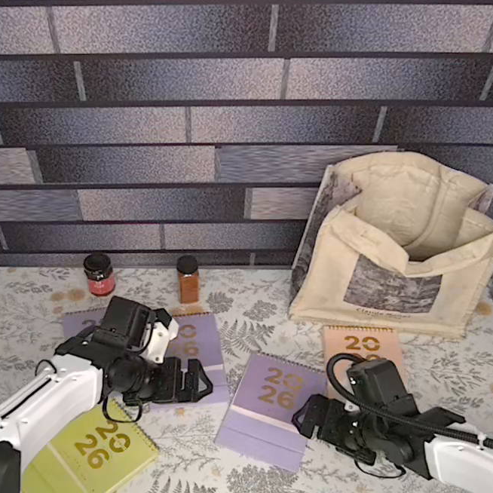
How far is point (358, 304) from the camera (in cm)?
106.7
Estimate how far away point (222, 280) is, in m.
1.219
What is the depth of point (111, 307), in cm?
74.1
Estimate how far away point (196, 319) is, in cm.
114.2
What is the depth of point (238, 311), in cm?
116.2
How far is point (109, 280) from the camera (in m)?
1.143
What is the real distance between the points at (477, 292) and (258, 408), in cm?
47.1
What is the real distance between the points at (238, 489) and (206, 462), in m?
0.073
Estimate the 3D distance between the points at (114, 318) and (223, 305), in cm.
46.6
